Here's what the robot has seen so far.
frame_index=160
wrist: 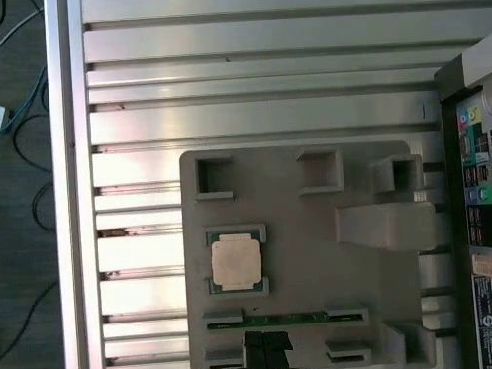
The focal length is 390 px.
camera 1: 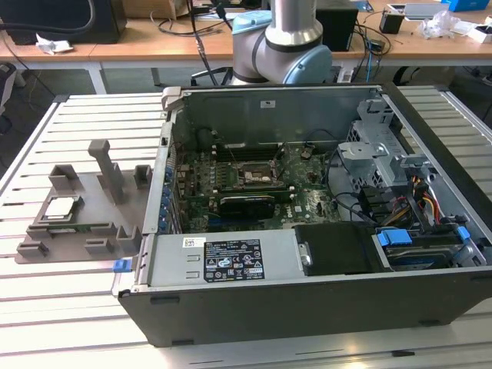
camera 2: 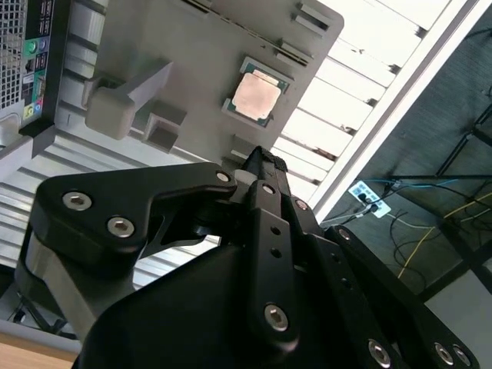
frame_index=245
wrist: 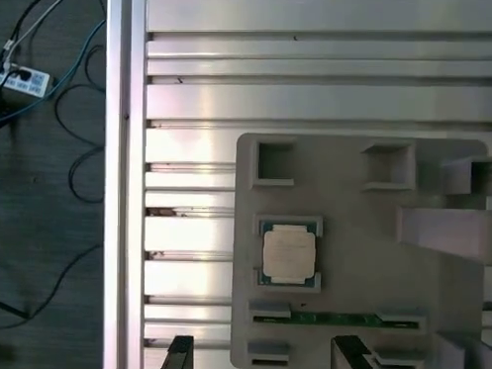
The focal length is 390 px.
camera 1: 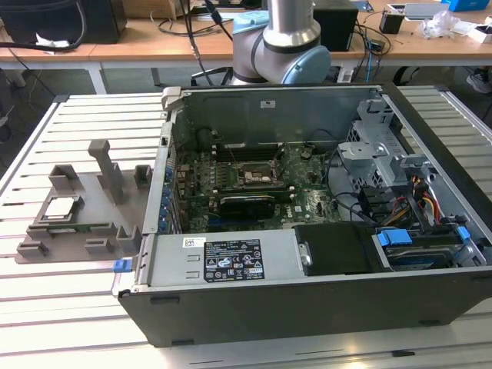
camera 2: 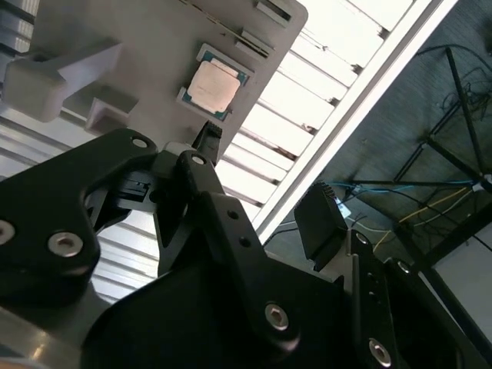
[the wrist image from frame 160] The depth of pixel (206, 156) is 33.4 centimetres.
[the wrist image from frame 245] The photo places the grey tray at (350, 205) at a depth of 34.2 centimetres.
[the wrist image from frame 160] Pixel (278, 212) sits 36.4 centimetres from the camera.
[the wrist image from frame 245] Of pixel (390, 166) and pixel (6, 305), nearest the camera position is pixel (390, 166).
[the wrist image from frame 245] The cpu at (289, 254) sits 32.7 centimetres from the camera.
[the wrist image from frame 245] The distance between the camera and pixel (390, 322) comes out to 32.0 centimetres.
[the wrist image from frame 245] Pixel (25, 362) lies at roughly 118.1 centimetres from the camera.
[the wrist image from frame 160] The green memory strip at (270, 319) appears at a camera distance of 35.0 centimetres.
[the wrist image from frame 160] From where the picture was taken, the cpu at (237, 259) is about 34.4 centimetres away.
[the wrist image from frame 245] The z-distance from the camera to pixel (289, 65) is 35.6 centimetres.
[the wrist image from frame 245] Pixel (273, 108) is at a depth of 35.3 centimetres.
